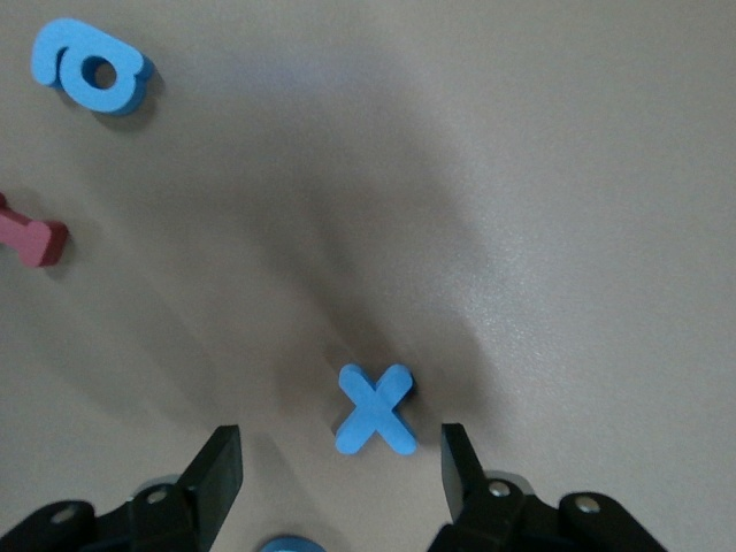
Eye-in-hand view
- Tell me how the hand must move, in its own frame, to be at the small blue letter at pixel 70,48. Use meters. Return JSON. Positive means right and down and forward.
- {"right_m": -0.084, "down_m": -0.134, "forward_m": -0.008}
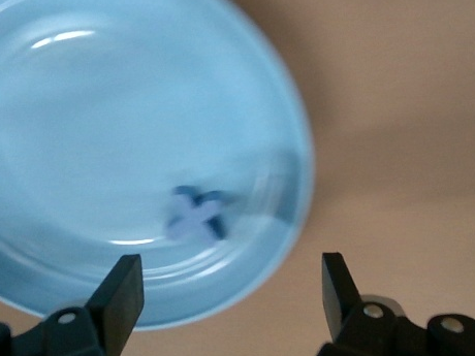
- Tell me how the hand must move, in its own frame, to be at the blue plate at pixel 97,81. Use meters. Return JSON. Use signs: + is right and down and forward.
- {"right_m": -0.062, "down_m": -0.076, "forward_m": 0.025}
